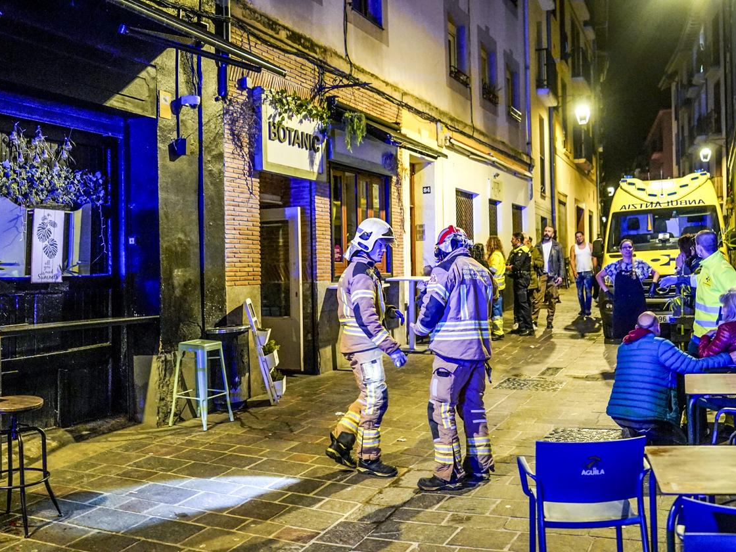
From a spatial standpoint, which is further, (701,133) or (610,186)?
(610,186)

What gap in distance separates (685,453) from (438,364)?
217 cm

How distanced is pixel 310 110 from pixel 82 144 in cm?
346

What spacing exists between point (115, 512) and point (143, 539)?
0.56m

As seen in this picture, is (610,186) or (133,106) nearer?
(133,106)

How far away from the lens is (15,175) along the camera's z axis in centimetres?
631

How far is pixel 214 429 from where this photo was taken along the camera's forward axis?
7.05 meters

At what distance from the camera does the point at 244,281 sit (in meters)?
8.52

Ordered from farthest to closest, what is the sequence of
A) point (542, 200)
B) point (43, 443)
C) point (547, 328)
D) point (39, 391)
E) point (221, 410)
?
point (542, 200)
point (547, 328)
point (221, 410)
point (39, 391)
point (43, 443)

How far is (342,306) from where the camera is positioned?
5567mm

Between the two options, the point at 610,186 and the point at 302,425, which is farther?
the point at 610,186

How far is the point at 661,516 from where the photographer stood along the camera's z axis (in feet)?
14.5

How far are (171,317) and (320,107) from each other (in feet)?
13.5

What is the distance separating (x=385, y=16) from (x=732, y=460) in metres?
10.8

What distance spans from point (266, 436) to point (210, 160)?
3.31 metres

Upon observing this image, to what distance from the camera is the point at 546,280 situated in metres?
14.0

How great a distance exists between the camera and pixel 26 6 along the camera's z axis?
5.89 metres

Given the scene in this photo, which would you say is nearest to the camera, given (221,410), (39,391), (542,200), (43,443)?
(43,443)

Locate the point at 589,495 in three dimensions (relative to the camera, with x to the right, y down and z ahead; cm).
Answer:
(97, 96, 300)

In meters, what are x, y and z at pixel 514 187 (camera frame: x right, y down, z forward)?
(4.27, -2.57, 20.01)

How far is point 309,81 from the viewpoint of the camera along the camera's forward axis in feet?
33.0

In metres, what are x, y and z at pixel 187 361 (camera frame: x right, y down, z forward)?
(-1.97, 0.94, 7.50)

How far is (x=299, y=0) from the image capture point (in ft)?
32.0
